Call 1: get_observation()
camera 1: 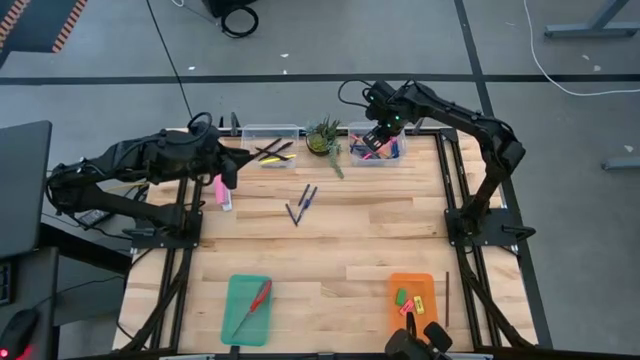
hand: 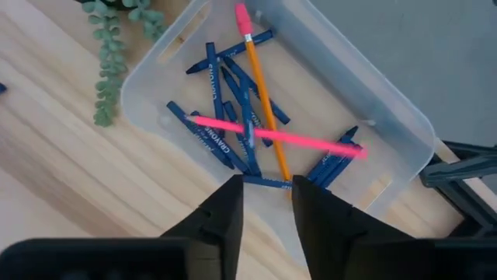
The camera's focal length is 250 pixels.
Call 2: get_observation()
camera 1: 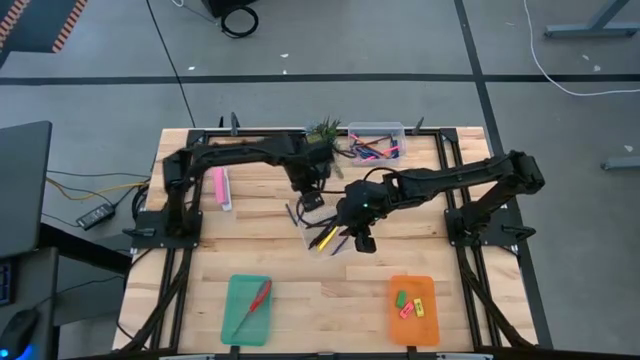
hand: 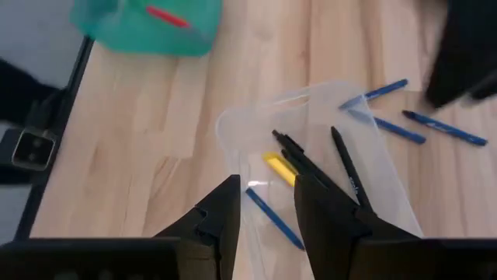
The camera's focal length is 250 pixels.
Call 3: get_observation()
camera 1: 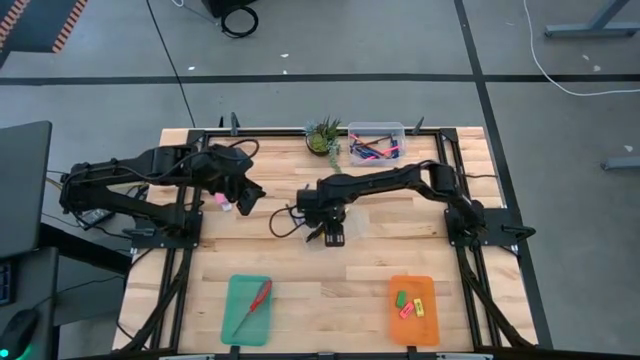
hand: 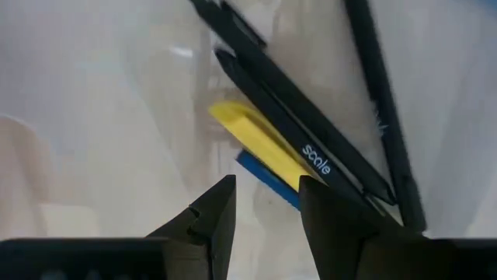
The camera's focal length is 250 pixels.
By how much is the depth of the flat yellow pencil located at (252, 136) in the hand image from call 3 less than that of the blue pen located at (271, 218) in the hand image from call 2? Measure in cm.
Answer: 15.6 centimeters.
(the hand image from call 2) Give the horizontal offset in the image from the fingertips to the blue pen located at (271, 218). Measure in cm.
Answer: Right: 1.7 centimeters.
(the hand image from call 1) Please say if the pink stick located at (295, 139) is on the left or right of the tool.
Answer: Right.
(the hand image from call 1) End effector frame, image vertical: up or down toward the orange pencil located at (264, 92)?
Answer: Up.
